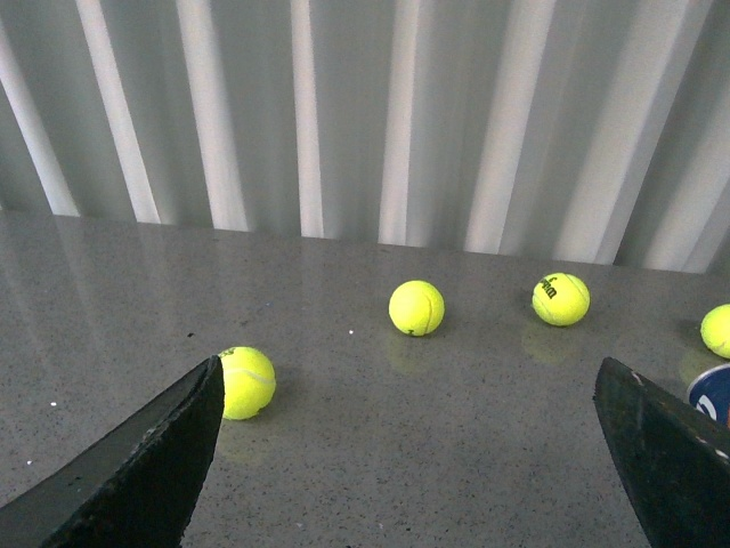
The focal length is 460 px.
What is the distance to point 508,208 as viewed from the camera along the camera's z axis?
2.303 ft

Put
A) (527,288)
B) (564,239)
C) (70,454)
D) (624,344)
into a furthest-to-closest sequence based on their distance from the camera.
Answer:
(564,239), (527,288), (624,344), (70,454)

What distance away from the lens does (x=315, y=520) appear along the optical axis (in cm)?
35.0

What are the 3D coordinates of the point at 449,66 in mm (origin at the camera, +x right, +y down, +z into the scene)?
(117, -292, 618)

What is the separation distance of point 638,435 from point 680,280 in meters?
0.78

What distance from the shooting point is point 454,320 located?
593mm

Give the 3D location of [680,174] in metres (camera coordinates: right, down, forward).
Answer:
(0.468, -0.158, 0.667)

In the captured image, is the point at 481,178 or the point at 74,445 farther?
the point at 481,178

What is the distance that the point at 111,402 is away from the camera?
440mm

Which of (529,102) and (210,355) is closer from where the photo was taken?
(210,355)

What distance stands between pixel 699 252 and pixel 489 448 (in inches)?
21.56

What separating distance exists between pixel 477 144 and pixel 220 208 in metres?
0.43

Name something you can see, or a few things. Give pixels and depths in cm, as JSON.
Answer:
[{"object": "can", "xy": [710, 395], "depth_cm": 38.4}]

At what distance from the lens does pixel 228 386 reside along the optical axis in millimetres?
401

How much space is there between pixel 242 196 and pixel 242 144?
0.09 m

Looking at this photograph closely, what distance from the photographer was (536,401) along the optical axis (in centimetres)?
47.4

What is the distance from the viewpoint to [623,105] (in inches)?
24.40

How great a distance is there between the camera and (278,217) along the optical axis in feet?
2.54
